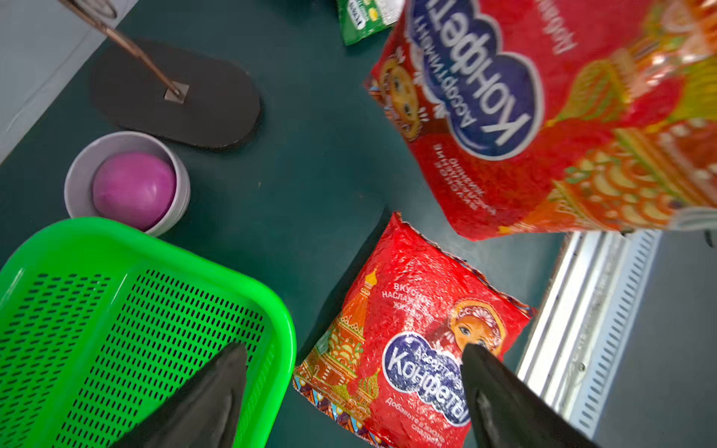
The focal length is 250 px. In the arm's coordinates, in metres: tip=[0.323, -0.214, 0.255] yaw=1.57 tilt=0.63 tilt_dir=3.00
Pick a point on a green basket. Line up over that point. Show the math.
Green basket: at (120, 311)
Going straight down, the gripper lands at: (336, 287)
Offset right in the picture ≈ -0.259 m
Offset up in the picture ≈ -0.024 m
Picture right, in the arm's axes = (cos(yaw), sin(yaw)) = (cos(1.57), sin(1.57)) = (0.001, 1.000)
Picture up, in the arm's axes = (-sin(yaw), cos(yaw)) = (-1.000, 0.001)
Move = offset right × picture right + offset up × picture up = -0.259 × (0.001, 1.000) + (-0.024) × (-1.000, 0.001) = (0.024, -0.259) m
New position = tip + move = (0.323, -0.214) + (0.024, -0.259) = (0.347, -0.473) m
Length of the move = √(0.024² + (-0.259)²) = 0.260 m
Lined up to begin with (within 0.02 m)? 0.260 ≥ 0.02, so no
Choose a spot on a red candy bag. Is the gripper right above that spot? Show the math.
Red candy bag: at (379, 372)
Going straight down, the gripper lands at: (336, 287)
Offset right in the picture ≈ 0.049 m
Offset up in the picture ≈ -0.084 m
Picture right, in the arm's axes = (cos(yaw), sin(yaw)) = (cos(1.57), sin(1.57)) = (0.001, 1.000)
Picture up, in the arm's axes = (-sin(yaw), cos(yaw)) = (-1.000, 0.001)
Move = offset right × picture right + offset up × picture up = 0.049 × (0.001, 1.000) + (-0.084) × (-1.000, 0.001) = (0.084, 0.049) m
New position = tip + move = (0.323, -0.214) + (0.084, 0.049) = (0.407, -0.165) m
Length of the move = √(0.084² + 0.049²) = 0.097 m
Lined up (within 0.02 m)? 0.097 ≥ 0.02, so no
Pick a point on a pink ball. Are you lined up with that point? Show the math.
Pink ball: at (135, 179)
Going straight down, the gripper lands at: (336, 287)
Offset right in the picture ≈ -0.211 m
Offset up in the picture ≈ 0.111 m
Picture right, in the arm's axes = (cos(yaw), sin(yaw)) = (cos(1.57), sin(1.57)) = (0.001, 1.000)
Picture up, in the arm's axes = (-sin(yaw), cos(yaw)) = (-1.000, 0.001)
Move = offset right × picture right + offset up × picture up = -0.211 × (0.001, 1.000) + 0.111 × (-1.000, 0.001) = (-0.111, -0.211) m
New position = tip + move = (0.323, -0.214) + (-0.111, -0.211) = (0.212, -0.425) m
Length of the move = √((-0.111)² + (-0.211)²) = 0.238 m
Lined up (within 0.02 m)? 0.238 ≥ 0.02, so no
